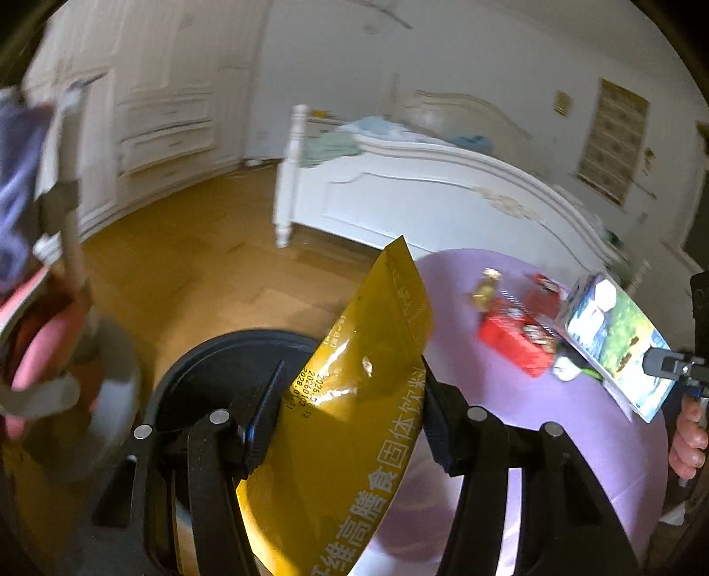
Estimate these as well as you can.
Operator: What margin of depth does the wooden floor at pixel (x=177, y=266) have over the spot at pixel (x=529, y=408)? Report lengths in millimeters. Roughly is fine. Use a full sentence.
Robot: The distance from the camera to the wooden floor at pixel (x=177, y=266) exceeds that to the spot at pixel (x=529, y=408) by 862 millimetres.
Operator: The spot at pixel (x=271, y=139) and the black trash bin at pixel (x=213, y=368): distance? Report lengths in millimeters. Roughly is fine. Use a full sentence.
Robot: The distance separating the spot at pixel (x=271, y=139) and the black trash bin at pixel (x=213, y=368) is roughly 2719 millimetres.
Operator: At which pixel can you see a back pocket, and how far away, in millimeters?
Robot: I can't find the back pocket in this picture.
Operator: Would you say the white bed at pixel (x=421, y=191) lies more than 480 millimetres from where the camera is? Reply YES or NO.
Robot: YES.
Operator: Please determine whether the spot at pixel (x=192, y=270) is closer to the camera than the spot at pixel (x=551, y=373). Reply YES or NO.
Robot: NO.
